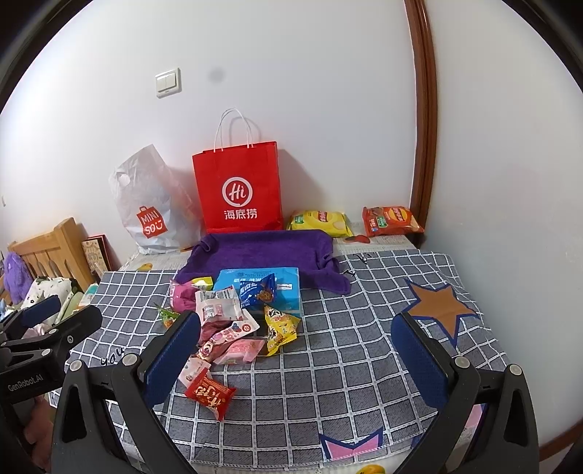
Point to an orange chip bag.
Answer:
[391,220]

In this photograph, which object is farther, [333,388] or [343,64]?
[343,64]

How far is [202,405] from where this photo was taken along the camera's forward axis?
0.232 metres

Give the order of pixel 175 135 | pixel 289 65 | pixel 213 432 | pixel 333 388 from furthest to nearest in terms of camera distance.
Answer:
pixel 175 135
pixel 289 65
pixel 333 388
pixel 213 432

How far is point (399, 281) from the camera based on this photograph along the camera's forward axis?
1.472ft

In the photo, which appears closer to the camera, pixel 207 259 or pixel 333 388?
pixel 333 388

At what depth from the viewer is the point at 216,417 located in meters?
0.214

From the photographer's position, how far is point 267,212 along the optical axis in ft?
1.966

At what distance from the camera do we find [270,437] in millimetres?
201

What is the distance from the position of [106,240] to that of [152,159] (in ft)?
1.838

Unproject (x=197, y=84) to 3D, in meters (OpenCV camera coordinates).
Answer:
(-0.291, -0.482, 0.485)

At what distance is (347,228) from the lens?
0.647m

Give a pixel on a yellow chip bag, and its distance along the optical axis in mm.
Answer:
[321,223], 647 mm

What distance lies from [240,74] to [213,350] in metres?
0.676

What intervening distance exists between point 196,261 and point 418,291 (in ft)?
1.691

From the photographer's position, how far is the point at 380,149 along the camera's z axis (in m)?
0.626

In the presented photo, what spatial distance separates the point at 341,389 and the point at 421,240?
653 millimetres

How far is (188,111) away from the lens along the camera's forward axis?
525mm

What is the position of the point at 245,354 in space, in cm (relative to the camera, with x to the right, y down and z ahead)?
(-7.2, 15.1, 28.7)
